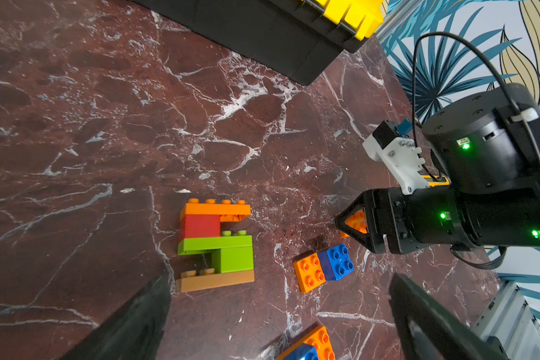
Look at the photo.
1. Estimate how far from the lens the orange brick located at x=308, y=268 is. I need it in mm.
265
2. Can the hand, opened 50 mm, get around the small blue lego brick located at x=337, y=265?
yes
